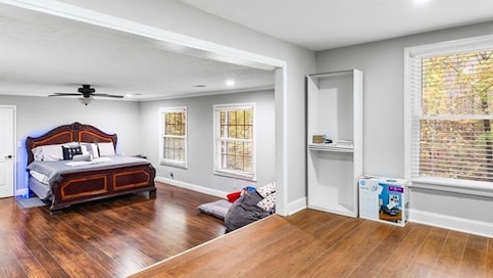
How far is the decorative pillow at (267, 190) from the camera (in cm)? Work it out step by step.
Endpoints: (256, 191), (275, 183)
True span ≈ 33.1 cm
Apparent span = √((275 − 256)² + (191 − 183)²) = 21 px
Focal length ≈ 290 px
Distance = focal length × true span ÷ apparent span = 290 × 33.1 ÷ 21 = 457.1 cm
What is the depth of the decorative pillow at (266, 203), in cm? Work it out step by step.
Endpoints: (272, 192), (272, 212)
True span ≈ 29.7 cm
Apparent span = 212 − 192 = 20 px
Distance = focal length × true span ÷ apparent span = 290 × 29.7 ÷ 20 = 430.6 cm
